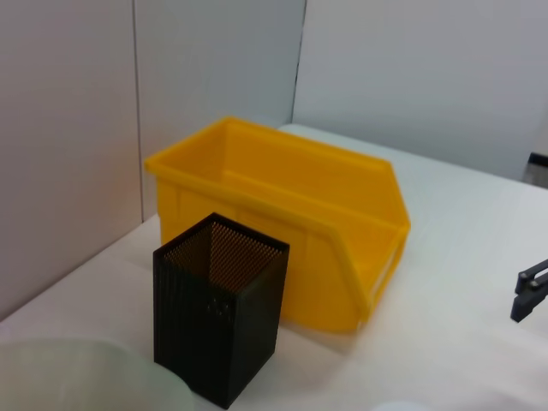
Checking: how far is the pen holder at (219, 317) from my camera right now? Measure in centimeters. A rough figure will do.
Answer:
35 centimeters.
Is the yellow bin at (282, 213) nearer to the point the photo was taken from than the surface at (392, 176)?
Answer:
Yep.
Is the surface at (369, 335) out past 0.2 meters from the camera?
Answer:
Yep.
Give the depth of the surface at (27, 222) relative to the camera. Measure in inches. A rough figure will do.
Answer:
17 inches.
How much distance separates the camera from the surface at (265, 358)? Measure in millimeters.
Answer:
426 millimeters.
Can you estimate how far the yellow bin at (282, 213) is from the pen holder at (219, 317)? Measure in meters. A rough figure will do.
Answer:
0.10 meters.
